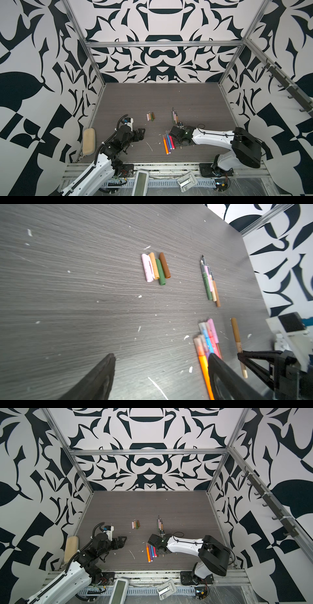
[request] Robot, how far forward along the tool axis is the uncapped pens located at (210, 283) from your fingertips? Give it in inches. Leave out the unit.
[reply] 10.2
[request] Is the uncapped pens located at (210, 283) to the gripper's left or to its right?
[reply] right
